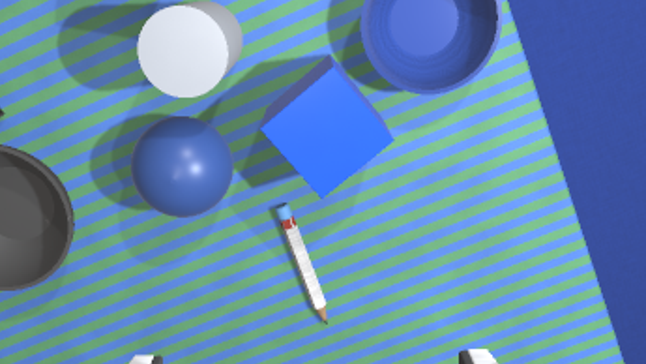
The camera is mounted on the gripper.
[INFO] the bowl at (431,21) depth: 442 millimetres
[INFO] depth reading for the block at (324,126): 393 millimetres
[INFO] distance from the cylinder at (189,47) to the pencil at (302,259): 185 millimetres
